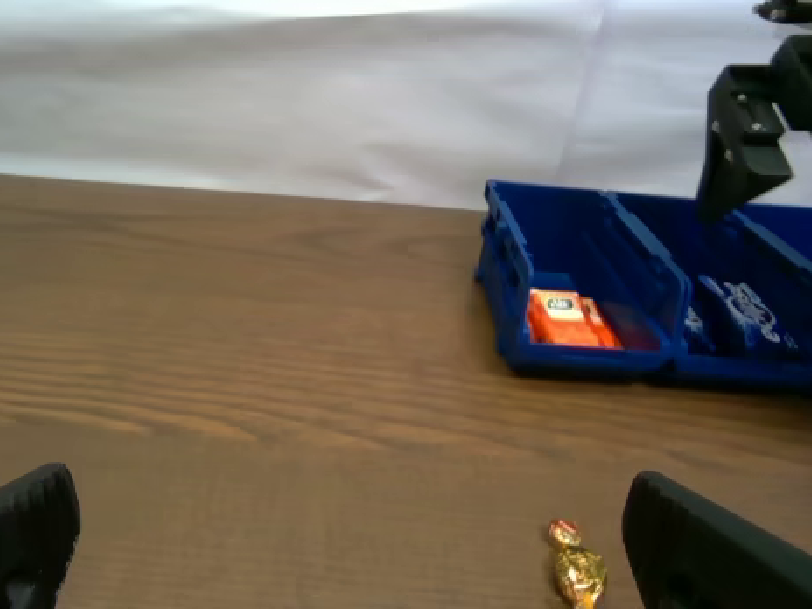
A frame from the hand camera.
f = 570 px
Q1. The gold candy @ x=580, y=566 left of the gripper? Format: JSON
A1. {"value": false}

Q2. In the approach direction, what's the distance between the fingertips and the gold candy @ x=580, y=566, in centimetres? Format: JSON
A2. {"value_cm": 10.7}

